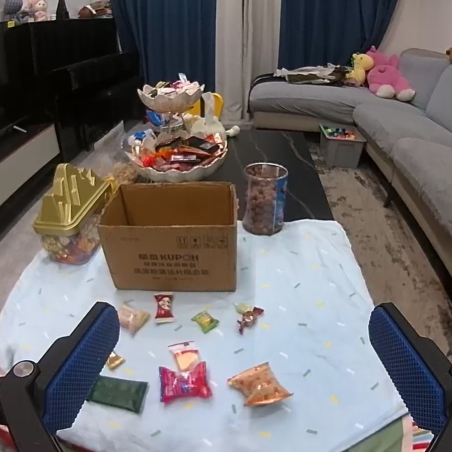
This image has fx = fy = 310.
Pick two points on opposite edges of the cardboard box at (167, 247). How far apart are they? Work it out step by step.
Actual span ≈ 20.5 cm
Opposite edges: (167, 183), (167, 290)
Span in pixels = 290 - 183 = 107 px
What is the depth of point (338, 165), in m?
1.93
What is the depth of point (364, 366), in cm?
41.0
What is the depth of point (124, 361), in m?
0.42
